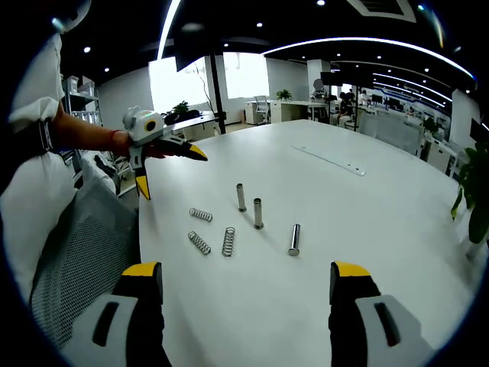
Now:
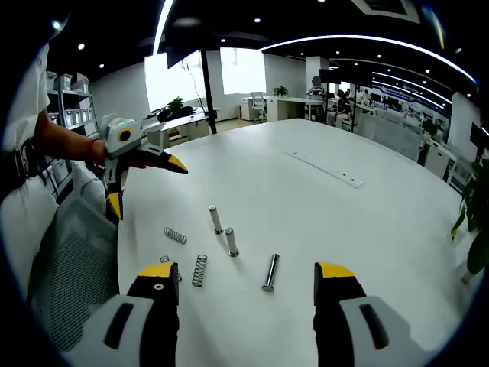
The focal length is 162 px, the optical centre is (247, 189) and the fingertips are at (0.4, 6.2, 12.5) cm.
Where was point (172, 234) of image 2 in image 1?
[197, 213]
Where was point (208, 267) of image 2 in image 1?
[236, 239]
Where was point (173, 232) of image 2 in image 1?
[198, 211]
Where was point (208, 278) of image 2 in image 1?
[237, 248]
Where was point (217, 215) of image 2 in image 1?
[242, 194]
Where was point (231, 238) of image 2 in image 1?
[259, 209]
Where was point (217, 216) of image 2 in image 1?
[242, 195]
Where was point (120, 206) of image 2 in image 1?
[147, 187]
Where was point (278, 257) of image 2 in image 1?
[299, 226]
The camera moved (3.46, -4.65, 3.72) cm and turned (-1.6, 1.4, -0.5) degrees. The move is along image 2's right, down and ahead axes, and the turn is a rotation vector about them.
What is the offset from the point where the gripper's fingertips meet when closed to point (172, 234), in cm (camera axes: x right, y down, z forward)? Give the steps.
In image 1: (197, 213)
Lens distortion: too large to triangulate
Depth by eye ≈ 27.3 cm
Right of the camera ≈ -14.0 cm
Down from the camera ≈ 8.3 cm
Offset = (right, down, depth) − fingertips = (-14.0, 8.3, 27.3) − (0.4, 6.2, 12.5) = (-14.4, 2.1, 14.8) cm
Between the fingers? no
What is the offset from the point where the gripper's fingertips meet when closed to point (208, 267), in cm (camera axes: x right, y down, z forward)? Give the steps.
In image 1: (236, 239)
Lens distortion: too large to triangulate
Depth by eye ≈ 22.5 cm
Right of the camera ≈ -5.9 cm
Down from the camera ≈ 12.1 cm
Offset = (right, down, depth) − fingertips = (-5.9, 12.1, 22.5) − (0.4, 6.2, 12.5) = (-6.3, 5.9, 10.0) cm
Between the fingers? no
